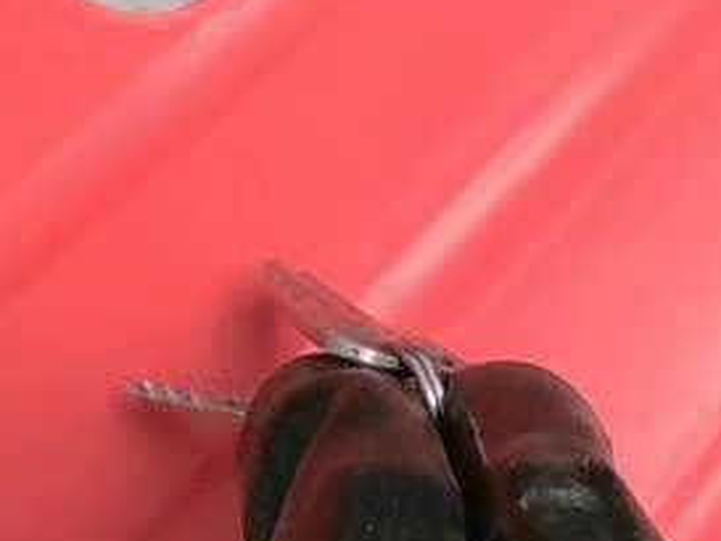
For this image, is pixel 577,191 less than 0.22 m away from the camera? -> yes
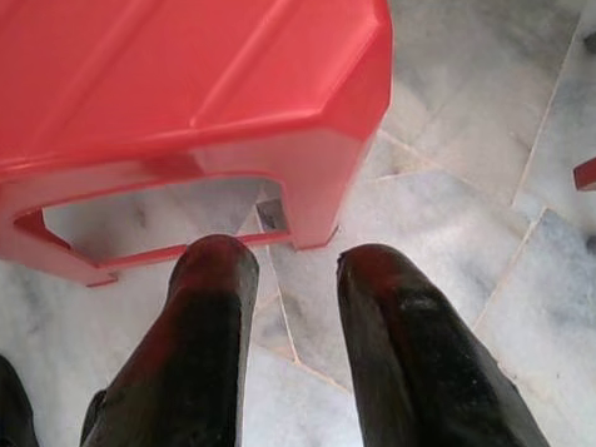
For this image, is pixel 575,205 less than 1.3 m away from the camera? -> yes
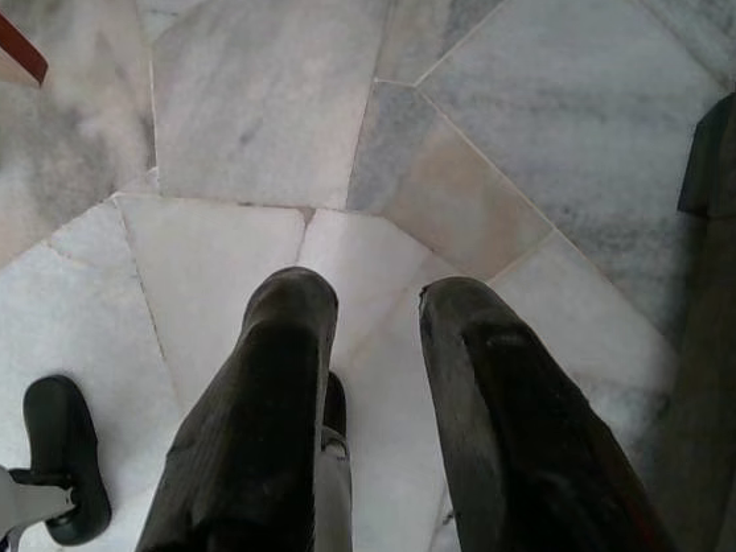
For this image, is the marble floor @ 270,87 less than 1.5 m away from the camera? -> yes
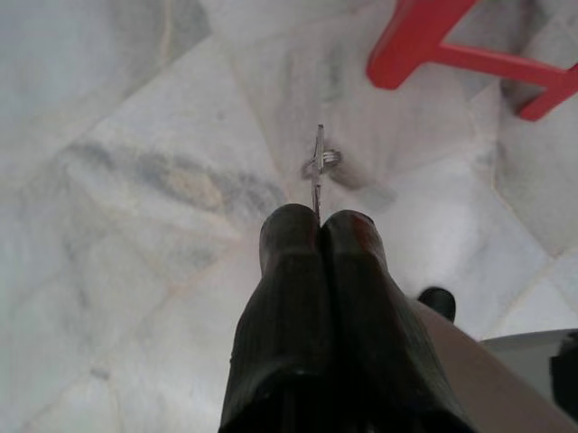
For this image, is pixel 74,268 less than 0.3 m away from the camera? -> no
